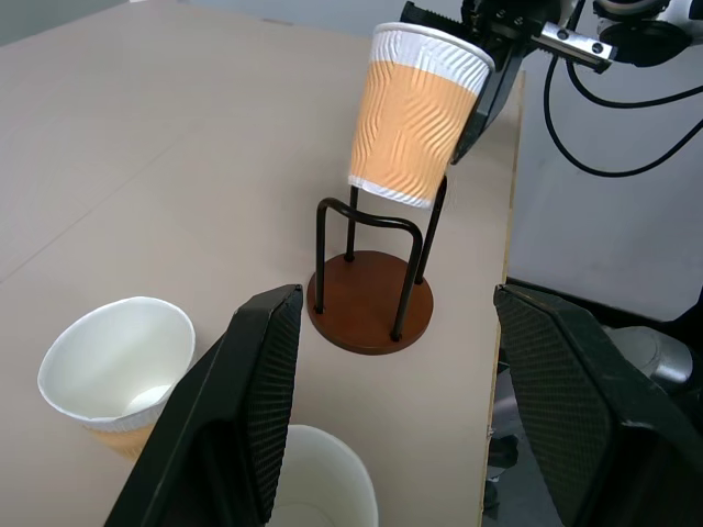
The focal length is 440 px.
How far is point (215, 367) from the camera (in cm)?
6.8
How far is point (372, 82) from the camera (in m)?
0.25
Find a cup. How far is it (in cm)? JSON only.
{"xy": [425, 76], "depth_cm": 22.9}
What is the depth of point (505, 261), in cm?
41.1
